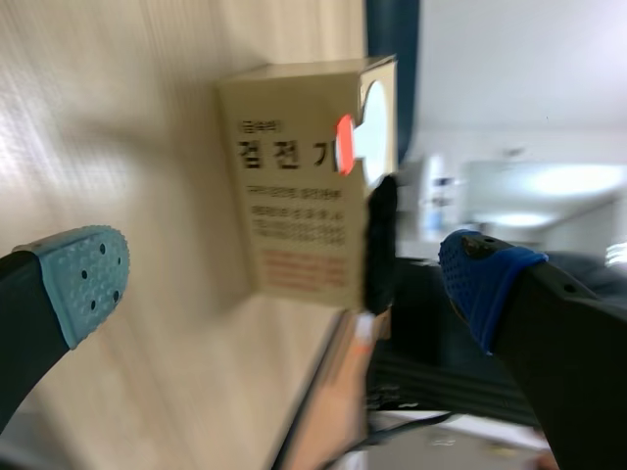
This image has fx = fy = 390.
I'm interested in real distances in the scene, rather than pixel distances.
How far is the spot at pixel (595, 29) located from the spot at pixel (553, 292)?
2.076m or so.
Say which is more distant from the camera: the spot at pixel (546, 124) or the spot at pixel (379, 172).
The spot at pixel (546, 124) is the farther one.
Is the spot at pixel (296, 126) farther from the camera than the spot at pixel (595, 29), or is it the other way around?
The more distant is the spot at pixel (595, 29).
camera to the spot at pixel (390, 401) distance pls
0.888m.
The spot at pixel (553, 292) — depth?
About 0.075m.
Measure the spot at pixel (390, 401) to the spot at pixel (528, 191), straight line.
My estimate is 2.393m.
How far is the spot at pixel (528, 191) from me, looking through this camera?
Looks like 2.743m.
